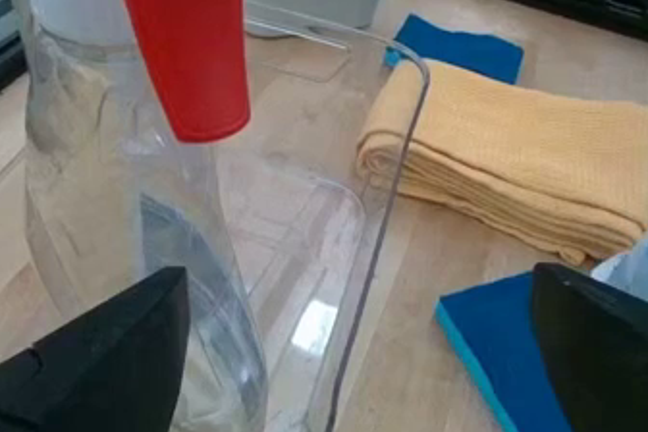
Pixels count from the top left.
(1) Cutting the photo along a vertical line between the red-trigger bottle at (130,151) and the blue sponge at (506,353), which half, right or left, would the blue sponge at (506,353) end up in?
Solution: Right.
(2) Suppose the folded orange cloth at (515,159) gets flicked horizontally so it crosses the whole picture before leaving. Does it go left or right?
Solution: Left.
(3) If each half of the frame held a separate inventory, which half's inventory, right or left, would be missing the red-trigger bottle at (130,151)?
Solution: Right.
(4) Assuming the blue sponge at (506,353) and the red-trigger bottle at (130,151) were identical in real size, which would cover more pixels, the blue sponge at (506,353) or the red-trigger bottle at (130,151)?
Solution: The red-trigger bottle.
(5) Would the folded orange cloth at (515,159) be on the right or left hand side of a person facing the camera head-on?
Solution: Left.
